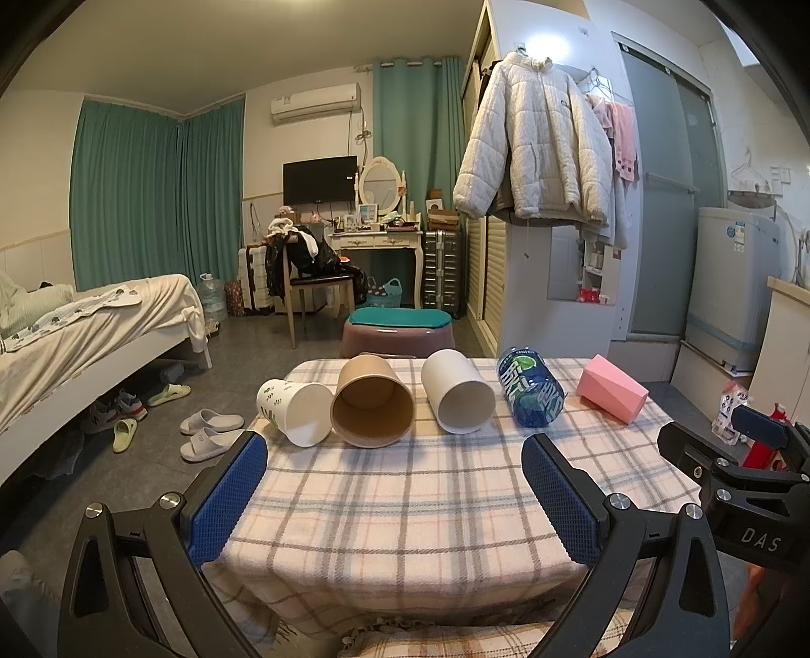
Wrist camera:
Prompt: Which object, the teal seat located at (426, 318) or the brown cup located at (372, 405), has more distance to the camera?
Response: teal seat

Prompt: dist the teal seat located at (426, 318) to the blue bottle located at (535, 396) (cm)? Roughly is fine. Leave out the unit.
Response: 63

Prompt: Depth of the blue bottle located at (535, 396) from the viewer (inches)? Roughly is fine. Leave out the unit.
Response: 13

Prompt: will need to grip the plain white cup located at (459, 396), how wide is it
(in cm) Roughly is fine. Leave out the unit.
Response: 6

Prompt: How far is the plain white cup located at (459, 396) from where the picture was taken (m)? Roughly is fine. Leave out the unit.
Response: 0.34

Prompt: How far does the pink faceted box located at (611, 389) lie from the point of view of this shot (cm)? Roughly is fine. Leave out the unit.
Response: 34

